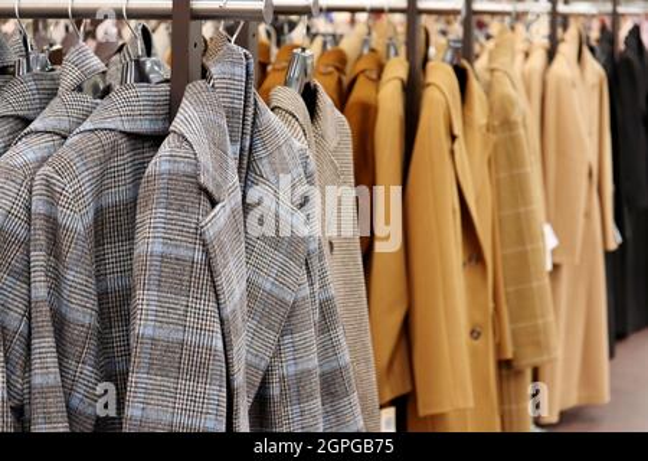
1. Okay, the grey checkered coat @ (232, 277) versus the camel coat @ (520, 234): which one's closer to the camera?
the grey checkered coat
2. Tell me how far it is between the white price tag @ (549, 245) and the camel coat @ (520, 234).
0.8 feet
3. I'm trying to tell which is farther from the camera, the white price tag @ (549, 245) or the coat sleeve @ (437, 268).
the white price tag
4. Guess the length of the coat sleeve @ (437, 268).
2.0 feet
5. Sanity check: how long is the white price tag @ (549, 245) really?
0.4 feet
